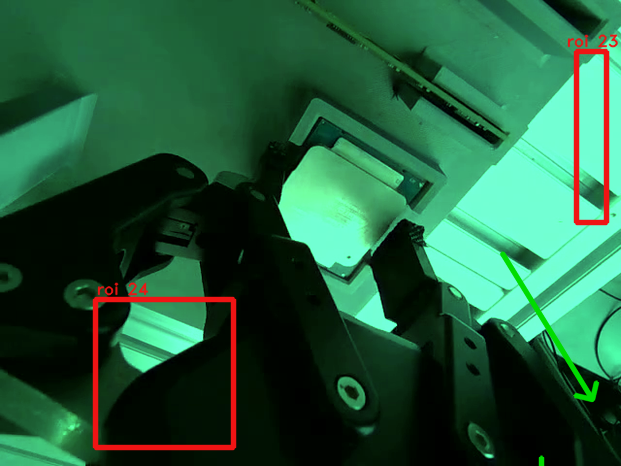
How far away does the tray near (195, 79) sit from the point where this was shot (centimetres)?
13.4 cm.

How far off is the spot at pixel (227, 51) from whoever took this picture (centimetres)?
12.9 cm.

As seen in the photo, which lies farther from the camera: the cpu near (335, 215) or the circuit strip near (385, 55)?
The cpu.

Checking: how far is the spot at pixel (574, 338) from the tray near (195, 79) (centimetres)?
144.7 cm.

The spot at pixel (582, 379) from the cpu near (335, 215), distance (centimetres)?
174.2 cm.

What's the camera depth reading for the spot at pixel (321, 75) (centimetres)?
13.3 cm.

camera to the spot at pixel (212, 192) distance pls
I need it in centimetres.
11.0 cm.

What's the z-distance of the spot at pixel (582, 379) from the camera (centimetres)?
143.7 cm.

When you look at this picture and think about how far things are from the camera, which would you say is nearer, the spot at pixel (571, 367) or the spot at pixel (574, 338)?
The spot at pixel (574, 338).

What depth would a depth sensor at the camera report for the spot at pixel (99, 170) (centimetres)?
15.3 cm.

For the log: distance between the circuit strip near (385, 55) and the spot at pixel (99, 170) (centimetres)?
11.7 cm.

